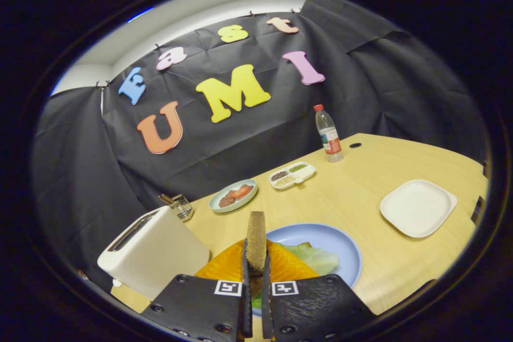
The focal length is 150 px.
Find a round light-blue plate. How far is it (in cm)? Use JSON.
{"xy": [326, 238], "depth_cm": 22.7}
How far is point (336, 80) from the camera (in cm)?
72.3
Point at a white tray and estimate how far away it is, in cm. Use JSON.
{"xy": [305, 172], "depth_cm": 54.0}
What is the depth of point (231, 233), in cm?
37.7
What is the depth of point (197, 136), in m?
0.805
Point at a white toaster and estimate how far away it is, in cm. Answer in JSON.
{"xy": [156, 251], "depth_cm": 15.0}
